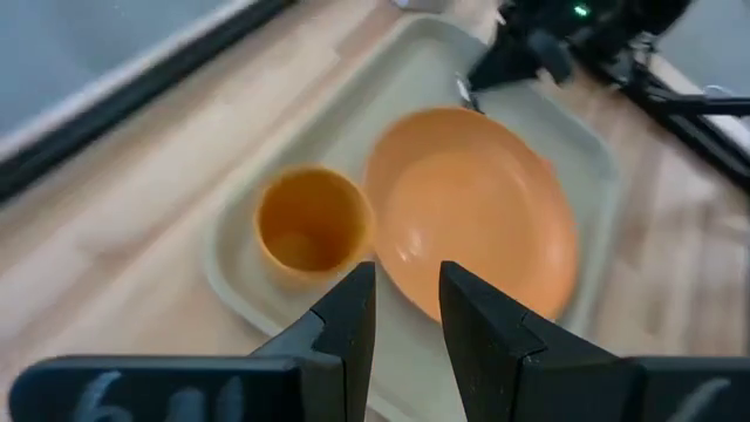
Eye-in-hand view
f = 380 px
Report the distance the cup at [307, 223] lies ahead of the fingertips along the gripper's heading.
20.4 centimeters.
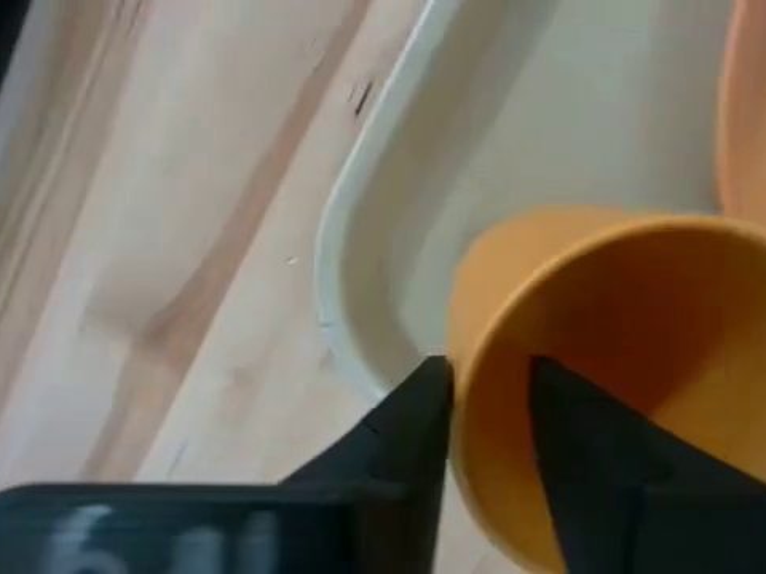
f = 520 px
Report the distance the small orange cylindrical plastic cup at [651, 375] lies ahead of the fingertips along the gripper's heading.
2.9 centimeters.
